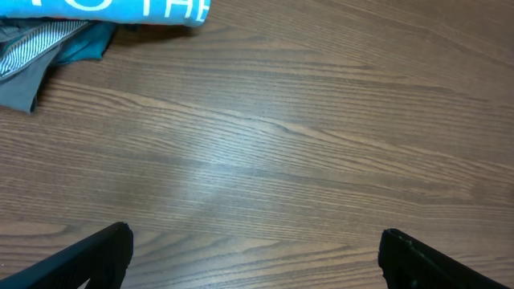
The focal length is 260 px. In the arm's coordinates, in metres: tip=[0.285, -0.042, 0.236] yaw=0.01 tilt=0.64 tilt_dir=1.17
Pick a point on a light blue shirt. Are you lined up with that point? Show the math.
Light blue shirt: at (166, 12)
Spot straight below the gripper: (200, 194)
Gap right in the picture ≈ -0.048 m
Gap up in the picture ≈ 0.195 m
Picture right, in the arm's axes = (cos(yaw), sin(yaw)) = (cos(0.01), sin(0.01)) = (1.000, 0.010)
Picture up, in the arm's axes = (-sin(yaw), cos(yaw)) = (-0.010, 1.000)
Move = gap right × picture right + gap up × picture up = -0.048 × (1.000, 0.010) + 0.195 × (-0.010, 1.000) = (-0.050, 0.195) m
Goal = tip + move = (0.285, -0.042) + (-0.050, 0.195) = (0.235, 0.153) m
Length of the move = √((-0.050)² + 0.195²) = 0.201 m
Lined up (within 0.02 m)? 0.201 ≥ 0.02, so no
